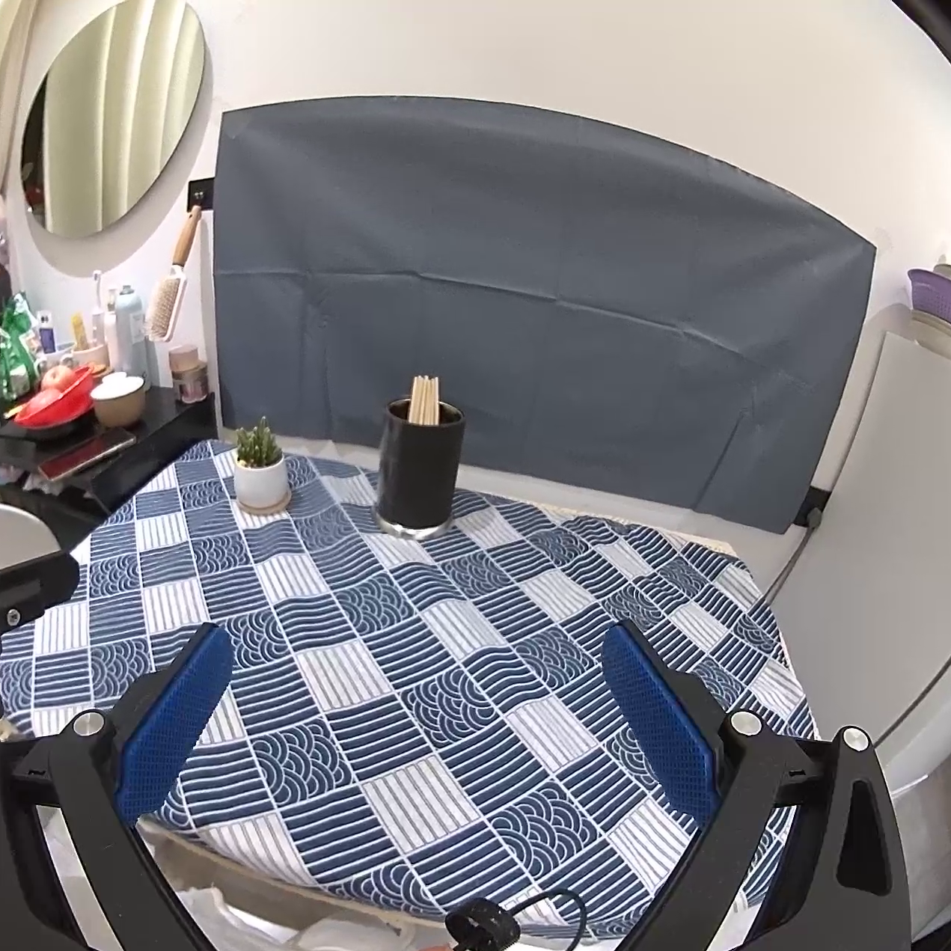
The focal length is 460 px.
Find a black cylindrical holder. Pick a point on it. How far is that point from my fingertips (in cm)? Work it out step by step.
Where the fingertips would meet: at (415, 625), depth ≈ 12.9 cm
Black cylindrical holder: at (418, 457), depth ≈ 57.2 cm
Forward = object depth - fingertip depth = 57.2 - 12.9 = 44.3 cm
Right of the fingertips ≈ 0.8 cm
Down from the fingertips ≈ -8.7 cm
Total distance = √(forward² + right² + down²) = √(44.3² + 0.8² + (-8.7)²) = 45.2 cm
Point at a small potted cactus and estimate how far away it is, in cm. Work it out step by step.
Position in the image: (260, 471)
Edge pixels: (252, 427), (266, 514)
Apparent size = √((266 - 252)² + (514 - 427)²) = 88 px
Real size ≈ 12.4 cm
Depth = focal length · real size / apparent size = 460 · 12.4 / 88 = 64.8 cm
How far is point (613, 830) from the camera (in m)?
0.29
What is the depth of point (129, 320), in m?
0.73
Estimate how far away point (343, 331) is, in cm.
71.9
